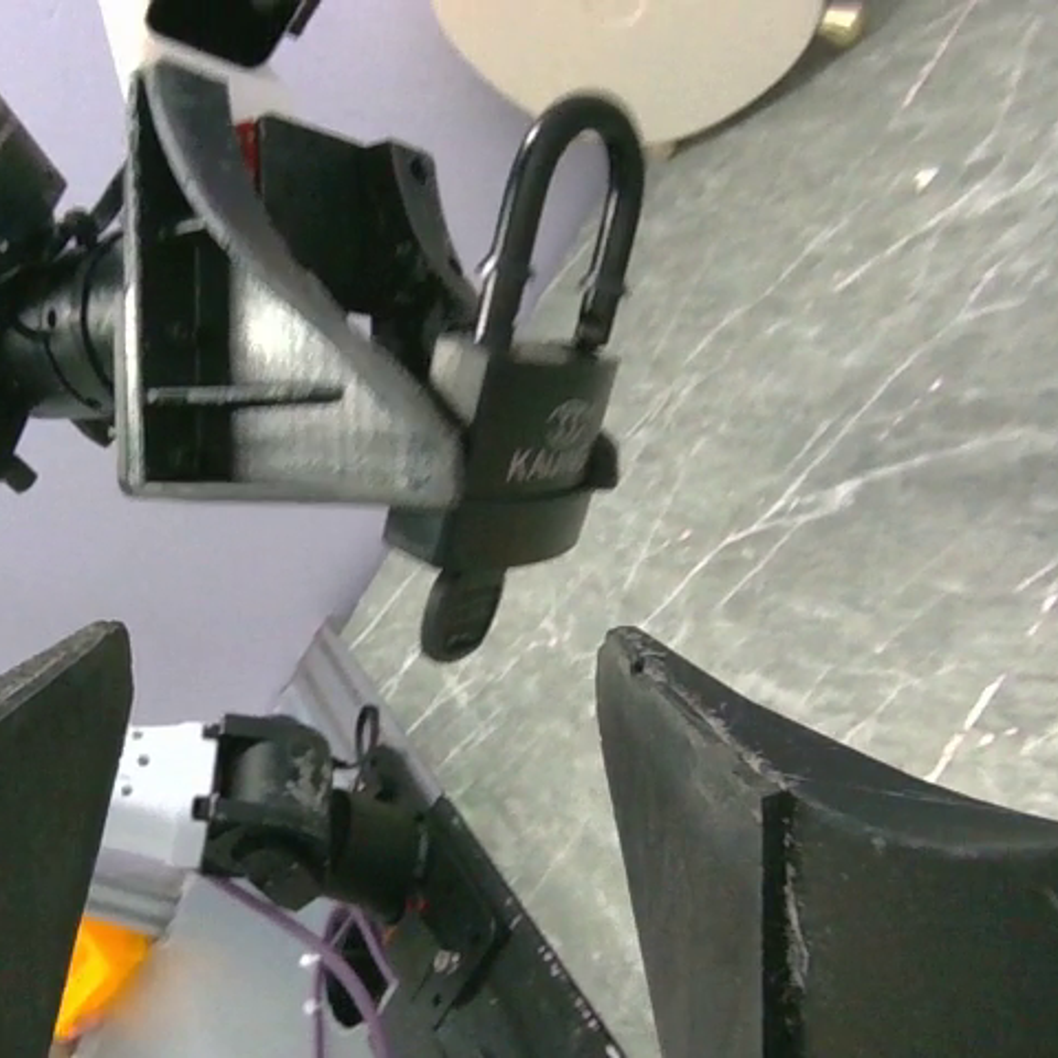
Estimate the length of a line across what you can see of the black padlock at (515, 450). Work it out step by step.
Actual size ≈ 12.8 cm
Edge pixels: (459, 657), (611, 99)
Size in pixels = √((611 − 459)² + (657 − 99)²) = 578 px
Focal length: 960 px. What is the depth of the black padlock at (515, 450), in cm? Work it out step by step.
Depth = focal length × actual size / size in pixels = 960 × 12.8 / 578 = 21.3 cm
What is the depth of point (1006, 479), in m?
0.382
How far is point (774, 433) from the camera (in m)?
0.501
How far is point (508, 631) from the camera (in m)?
0.620
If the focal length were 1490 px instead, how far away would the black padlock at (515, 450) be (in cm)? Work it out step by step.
Depth = focal length × actual size / size in pixels = 1490 × 12.8 / 578 = 33.0 cm
